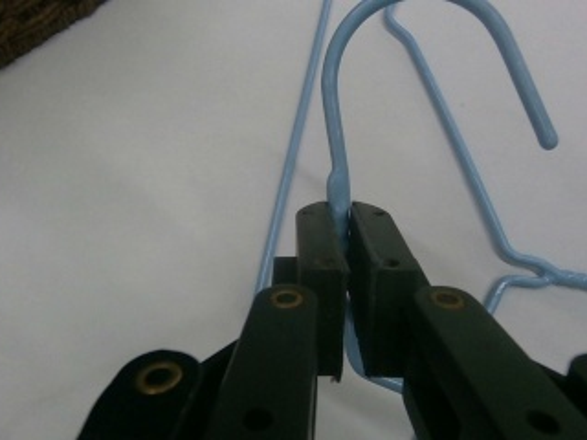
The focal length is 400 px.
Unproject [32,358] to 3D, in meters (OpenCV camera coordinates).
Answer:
(-0.109, 0.058, 0.168)

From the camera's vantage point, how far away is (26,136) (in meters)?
0.21

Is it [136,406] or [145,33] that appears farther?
[145,33]

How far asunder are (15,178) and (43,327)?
3.09 inches

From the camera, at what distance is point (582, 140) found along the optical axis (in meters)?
0.19

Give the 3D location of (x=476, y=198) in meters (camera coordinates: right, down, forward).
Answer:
(0.083, -0.010, 0.179)

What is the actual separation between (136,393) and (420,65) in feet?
0.67

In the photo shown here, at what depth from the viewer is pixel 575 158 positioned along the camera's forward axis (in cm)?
18.3

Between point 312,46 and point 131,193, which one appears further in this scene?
point 312,46

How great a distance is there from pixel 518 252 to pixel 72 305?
193 mm

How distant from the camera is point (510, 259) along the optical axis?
168 mm

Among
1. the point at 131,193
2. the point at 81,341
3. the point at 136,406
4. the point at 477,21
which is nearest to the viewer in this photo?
the point at 136,406

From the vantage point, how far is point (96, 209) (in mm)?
191

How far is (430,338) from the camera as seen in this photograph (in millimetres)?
65

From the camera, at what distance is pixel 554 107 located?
19.4 cm

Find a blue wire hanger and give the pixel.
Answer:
(336,110)

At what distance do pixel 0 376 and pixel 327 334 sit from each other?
0.526 ft

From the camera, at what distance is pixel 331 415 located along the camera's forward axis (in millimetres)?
152
